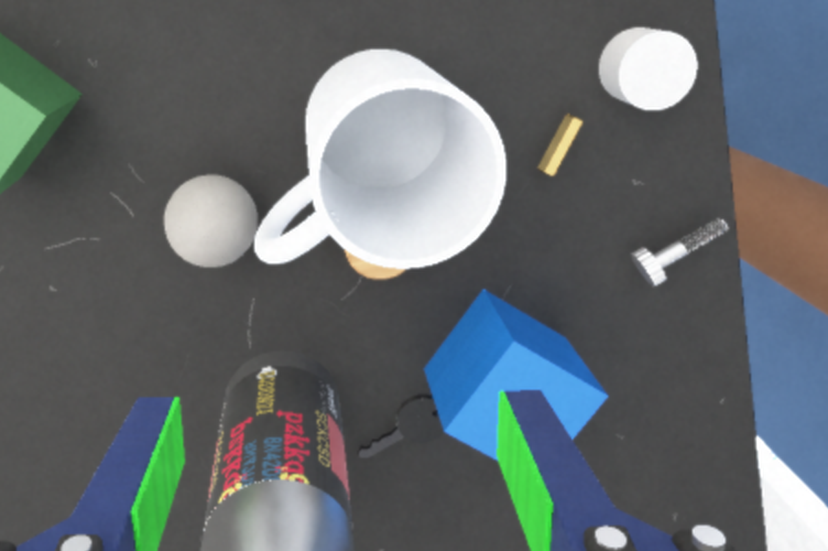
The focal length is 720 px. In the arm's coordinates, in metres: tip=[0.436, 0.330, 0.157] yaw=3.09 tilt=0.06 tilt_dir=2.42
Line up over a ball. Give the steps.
Ball: at (211, 220)
Going straight down, the gripper lands at: (320, 236)
Offset right in the picture ≈ -0.047 m
Offset up in the picture ≈ -0.006 m (as if seen from straight overhead; perspective puts the point's pixel above the landing spot)
Picture right, in the arm's axes = (cos(yaw), sin(yaw)) = (cos(3.09), sin(3.09)) = (-0.999, 0.052)
Picture up, in the arm's axes = (-sin(yaw), cos(yaw)) = (-0.052, -0.999)
Move = offset right * picture right + offset up * picture up = -0.047 * (-0.999, 0.052) + (-0.006) * (-0.052, -0.999) = (0.047, 0.004) m
New position = tip + move = (0.436, 0.330) + (0.047, 0.004) = (0.483, 0.334) m
Length of the move = sqrt(0.047^2 + 0.004^2) = 0.047 m
Lined up already (within 0.02 m)? 0.047 >= 0.02, so no
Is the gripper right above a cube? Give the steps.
Cube: at (501, 363)
Going straight down, the gripper lands at: (320, 236)
Offset right in the picture ≈ 0.080 m
Offset up in the picture ≈ -0.075 m
Picture right, in the arm's axes = (cos(yaw), sin(yaw)) = (cos(3.09), sin(3.09)) = (-0.999, 0.052)
Picture up, in the arm's axes = (-sin(yaw), cos(yaw)) = (-0.052, -0.999)
Move = offset right * picture right + offset up * picture up = 0.080 * (-0.999, 0.052) + (-0.075) * (-0.052, -0.999) = (-0.076, 0.079) m
New position = tip + move = (0.436, 0.330) + (-0.076, 0.079) = (0.360, 0.409) m
Length of the move = sqrt((-0.076)^2 + 0.079^2) = 0.110 m
Lined up (within 0.02 m)? 0.110 >= 0.02, so no
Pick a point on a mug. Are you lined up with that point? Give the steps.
Mug: at (391, 167)
Going straight down, the gripper lands at: (320, 236)
Offset right in the picture ≈ 0.037 m
Offset up in the picture ≈ 0.004 m
Picture right, in the arm's axes = (cos(yaw), sin(yaw)) = (cos(3.09), sin(3.09)) = (-0.999, 0.052)
Picture up, in the arm's axes = (-sin(yaw), cos(yaw)) = (-0.052, -0.999)
Move = offset right * picture right + offset up * picture up = 0.037 * (-0.999, 0.052) + 0.004 * (-0.052, -0.999) = (-0.037, -0.002) m
New position = tip + move = (0.436, 0.330) + (-0.037, -0.002) = (0.399, 0.328) m
Length of the move = sqrt((-0.037)^2 + (-0.002)^2) = 0.037 m
Lined up (within 0.02 m)? 0.037 >= 0.02, so no
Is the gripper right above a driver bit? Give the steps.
Driver bit: at (559, 145)
Going straight down, the gripper lands at: (320, 236)
Offset right in the picture ≈ 0.117 m
Offset up in the picture ≈ 0.013 m
Picture right, in the arm's axes = (cos(yaw), sin(yaw)) = (cos(3.09), sin(3.09)) = (-0.999, 0.052)
Picture up, in the arm's axes = (-sin(yaw), cos(yaw)) = (-0.052, -0.999)
Move = offset right * picture right + offset up * picture up = 0.117 * (-0.999, 0.052) + 0.013 * (-0.052, -0.999) = (-0.118, -0.007) m
New position = tip + move = (0.436, 0.330) + (-0.118, -0.007) = (0.318, 0.323) m
Length of the move = sqrt((-0.118)^2 + (-0.007)^2) = 0.118 m
Lined up (within 0.02 m)? 0.118 >= 0.02, so no
